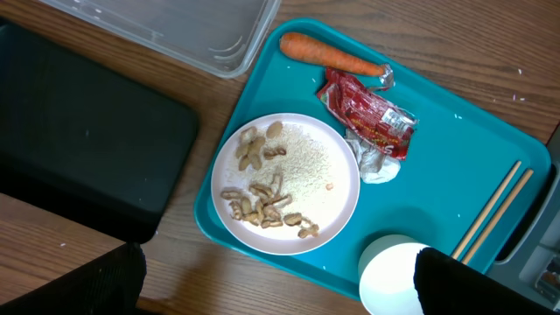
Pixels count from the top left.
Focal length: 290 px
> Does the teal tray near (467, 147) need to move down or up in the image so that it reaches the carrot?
Up
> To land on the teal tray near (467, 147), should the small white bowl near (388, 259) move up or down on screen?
Up
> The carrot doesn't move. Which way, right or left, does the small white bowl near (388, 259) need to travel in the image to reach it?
Left
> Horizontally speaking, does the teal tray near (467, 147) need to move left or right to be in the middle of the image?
Left
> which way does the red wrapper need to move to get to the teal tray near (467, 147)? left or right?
Right
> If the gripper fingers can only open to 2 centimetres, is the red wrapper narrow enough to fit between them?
No
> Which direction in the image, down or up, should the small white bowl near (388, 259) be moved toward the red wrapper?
Up
